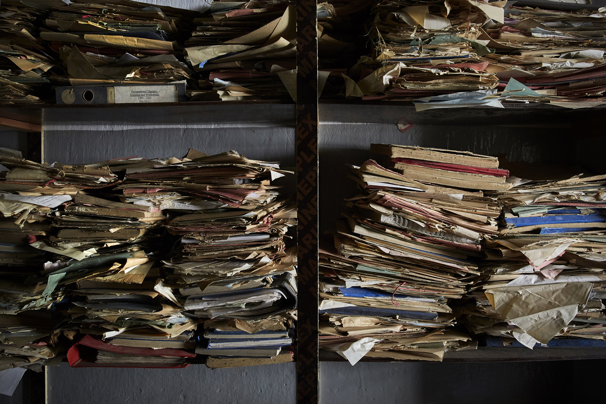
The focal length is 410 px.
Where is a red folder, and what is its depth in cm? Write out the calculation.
Location: (94, 345)
Edge pixels: (67, 352), (194, 356)
Size in pixels = √((194 − 67)² + (356 − 352)²) = 127 px
Real size ≈ 31.9 cm
Depth = focal length × real size ÷ size in pixels = 410 × 31.9 ÷ 127 = 103.0 cm
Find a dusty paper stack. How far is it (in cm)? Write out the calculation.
Location: (407, 251)
Edge pixels: (360, 357), (454, 151)
Size in pixels = √((454 − 360)² + (357 − 151)²) = 226 px
Real size ≈ 55.8 cm
Depth = focal length × real size ÷ size in pixels = 410 × 55.8 ÷ 226 = 101.2 cm
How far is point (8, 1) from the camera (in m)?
1.006
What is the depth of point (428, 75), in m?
0.951
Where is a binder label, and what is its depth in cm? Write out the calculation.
Location: (145, 94)
Edge pixels: (114, 94), (176, 93)
Size in pixels = √((176 − 114)² + (94 − 93)²) = 62 px
Real size ≈ 14.8 cm
Depth = focal length × real size ÷ size in pixels = 410 × 14.8 ÷ 62 = 97.9 cm
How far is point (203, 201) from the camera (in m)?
0.992
